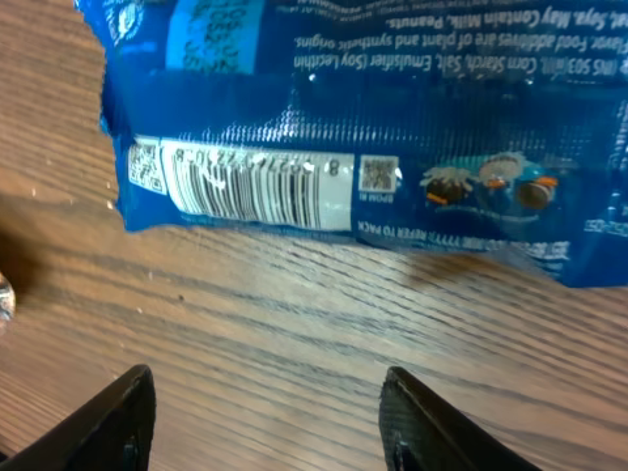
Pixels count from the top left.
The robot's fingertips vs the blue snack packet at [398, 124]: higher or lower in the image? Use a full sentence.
The robot's fingertips are lower in the image.
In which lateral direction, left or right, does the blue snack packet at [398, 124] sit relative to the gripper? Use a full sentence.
Relative to my fingers, the blue snack packet at [398, 124] is on my right.
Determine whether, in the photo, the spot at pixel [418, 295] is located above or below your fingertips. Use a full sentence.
In the photo, the spot at pixel [418, 295] is above the fingertips.
